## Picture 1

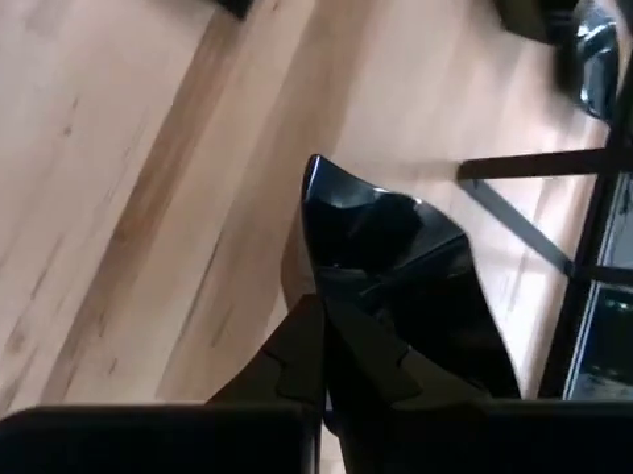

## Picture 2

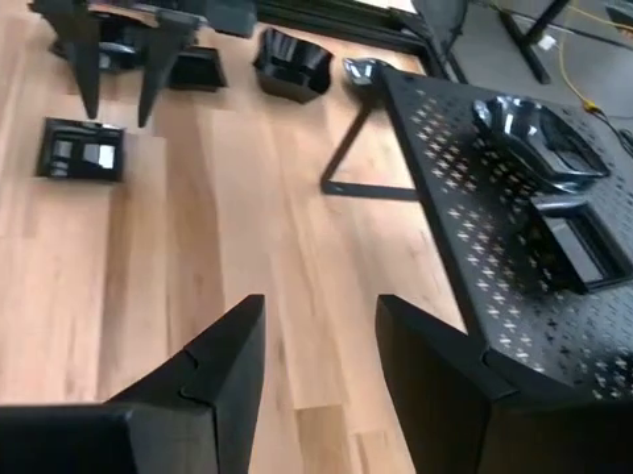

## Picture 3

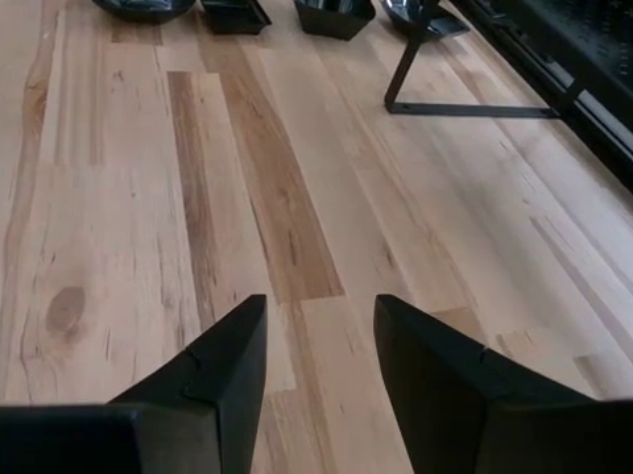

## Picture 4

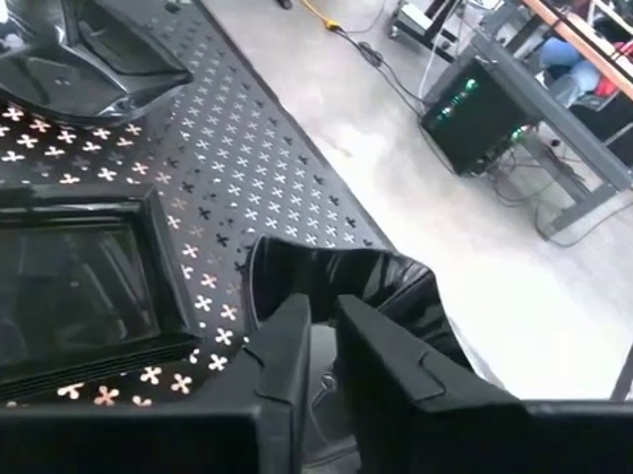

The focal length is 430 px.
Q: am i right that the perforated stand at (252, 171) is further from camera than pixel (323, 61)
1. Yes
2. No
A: 2
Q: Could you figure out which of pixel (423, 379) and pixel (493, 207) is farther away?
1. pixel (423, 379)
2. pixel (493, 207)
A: 2
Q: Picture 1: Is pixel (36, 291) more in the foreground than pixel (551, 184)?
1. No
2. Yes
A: 2
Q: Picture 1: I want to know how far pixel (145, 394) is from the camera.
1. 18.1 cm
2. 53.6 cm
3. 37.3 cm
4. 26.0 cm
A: 1
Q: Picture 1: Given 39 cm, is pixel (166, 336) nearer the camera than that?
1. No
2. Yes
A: 2
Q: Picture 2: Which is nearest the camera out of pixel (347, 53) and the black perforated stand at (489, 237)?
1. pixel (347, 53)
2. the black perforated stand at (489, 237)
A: 2
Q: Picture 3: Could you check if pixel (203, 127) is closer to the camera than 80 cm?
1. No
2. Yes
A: 2
